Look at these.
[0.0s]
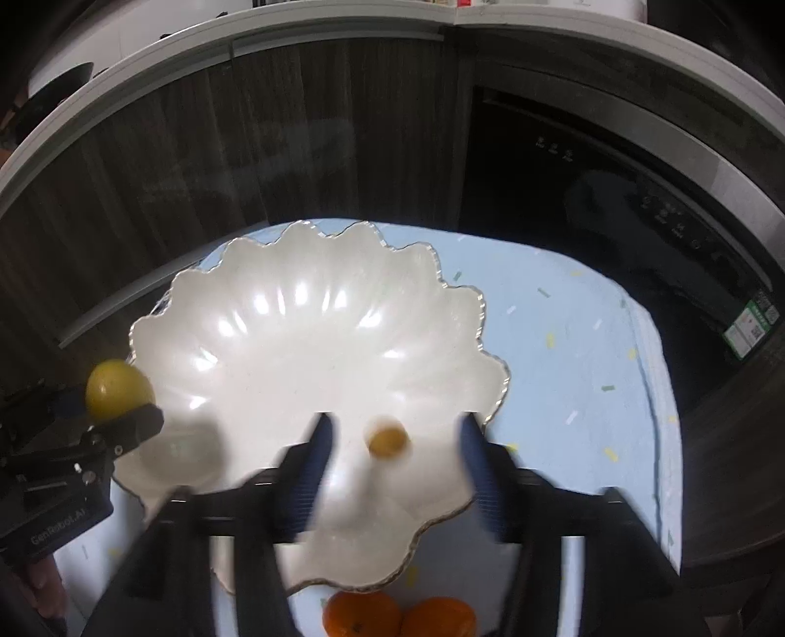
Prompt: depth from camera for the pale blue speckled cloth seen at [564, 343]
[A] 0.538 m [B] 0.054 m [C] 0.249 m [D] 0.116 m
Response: C

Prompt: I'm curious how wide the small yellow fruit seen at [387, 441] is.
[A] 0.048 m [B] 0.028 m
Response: B

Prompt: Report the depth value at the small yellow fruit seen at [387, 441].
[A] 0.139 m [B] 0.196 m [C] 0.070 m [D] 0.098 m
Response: B

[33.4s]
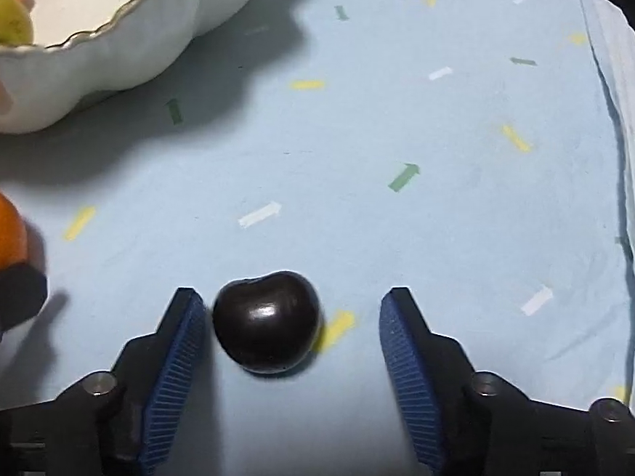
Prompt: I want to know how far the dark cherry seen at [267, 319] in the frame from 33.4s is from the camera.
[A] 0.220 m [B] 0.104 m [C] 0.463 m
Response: B

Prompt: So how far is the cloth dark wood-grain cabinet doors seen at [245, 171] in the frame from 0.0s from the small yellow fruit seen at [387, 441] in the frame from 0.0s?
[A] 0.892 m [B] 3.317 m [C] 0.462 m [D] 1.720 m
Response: C

